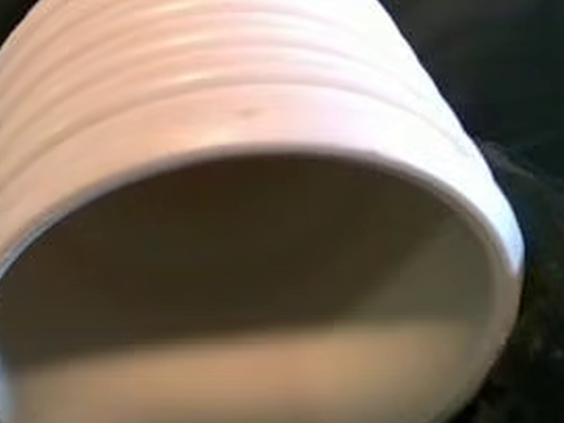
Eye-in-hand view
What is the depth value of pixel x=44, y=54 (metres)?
0.066
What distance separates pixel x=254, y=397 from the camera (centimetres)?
8.1
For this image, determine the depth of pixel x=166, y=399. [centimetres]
7.9
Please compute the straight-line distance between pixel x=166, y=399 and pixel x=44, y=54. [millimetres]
34
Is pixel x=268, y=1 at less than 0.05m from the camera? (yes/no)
no
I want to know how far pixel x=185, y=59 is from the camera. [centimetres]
5.9
